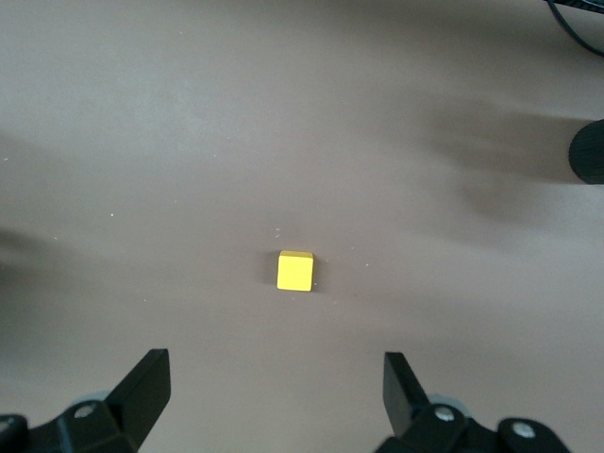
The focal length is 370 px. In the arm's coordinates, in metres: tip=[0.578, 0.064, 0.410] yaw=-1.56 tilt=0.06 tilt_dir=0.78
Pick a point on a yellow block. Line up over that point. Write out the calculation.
Yellow block: pixel (294, 274)
Going straight down, the gripper lands at: (305, 245)
Offset right in the picture ≈ -0.015 m
Offset up in the picture ≈ -0.036 m
Picture right, in the arm's axes = (cos(yaw), sin(yaw)) = (cos(-1.56), sin(-1.56)) = (0.011, -1.000)
Picture up, in the arm's axes = (-sin(yaw), cos(yaw)) = (1.000, 0.011)
Move = offset right × picture right + offset up × picture up = -0.015 × (0.011, -1.000) + (-0.036) × (1.000, 0.011) = (-0.036, 0.015) m
Target = tip + move = (0.578, 0.064) + (-0.036, 0.015) = (0.542, 0.079) m
Length of the move = √((-0.036)² + 0.015²) = 0.039 m
Lined up to begin with (within 0.02 m)? 0.039 ≥ 0.02, so no
